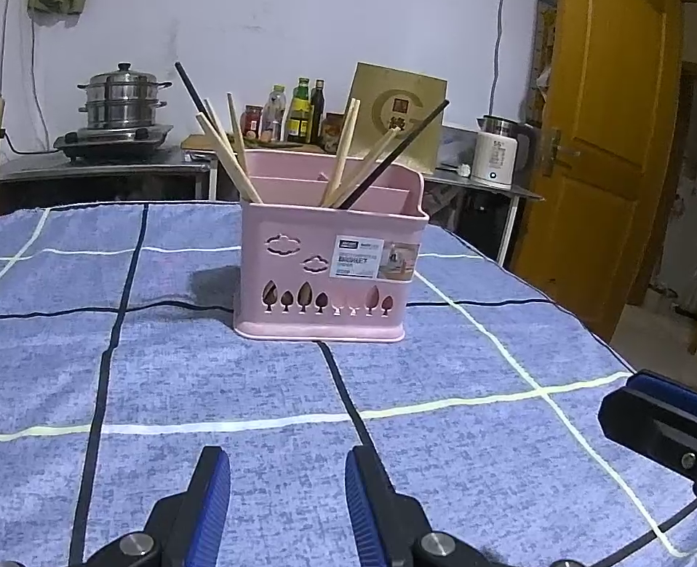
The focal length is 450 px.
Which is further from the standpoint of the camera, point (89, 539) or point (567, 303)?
point (567, 303)

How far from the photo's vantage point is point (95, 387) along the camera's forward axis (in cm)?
25.5

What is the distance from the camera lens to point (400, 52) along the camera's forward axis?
1.641 metres

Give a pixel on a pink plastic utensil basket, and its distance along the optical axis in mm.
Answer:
(329, 264), 348 mm

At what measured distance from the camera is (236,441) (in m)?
0.242

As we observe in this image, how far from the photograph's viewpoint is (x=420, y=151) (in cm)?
135.5

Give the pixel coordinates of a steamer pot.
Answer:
(122, 100)

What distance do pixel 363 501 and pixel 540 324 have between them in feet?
1.413

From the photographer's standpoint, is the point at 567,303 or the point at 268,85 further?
the point at 567,303

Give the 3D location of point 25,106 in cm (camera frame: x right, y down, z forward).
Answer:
(-110.4, -68.3, 119.5)

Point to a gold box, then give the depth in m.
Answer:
(395, 115), 1.285 m

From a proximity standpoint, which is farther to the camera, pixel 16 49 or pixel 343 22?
pixel 343 22

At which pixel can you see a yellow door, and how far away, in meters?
(610, 126), 1.540 meters

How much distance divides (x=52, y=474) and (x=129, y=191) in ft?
4.066

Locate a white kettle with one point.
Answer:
[497, 151]

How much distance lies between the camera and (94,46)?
133.9cm

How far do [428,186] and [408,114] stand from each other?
36.2 cm

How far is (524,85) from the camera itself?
5.858ft

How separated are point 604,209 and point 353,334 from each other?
1767mm

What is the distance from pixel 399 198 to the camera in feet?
1.271

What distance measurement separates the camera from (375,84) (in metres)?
1.242

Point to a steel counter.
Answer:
(93, 173)

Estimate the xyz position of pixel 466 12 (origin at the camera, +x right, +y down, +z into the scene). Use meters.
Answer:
(0.532, -1.161, 1.610)
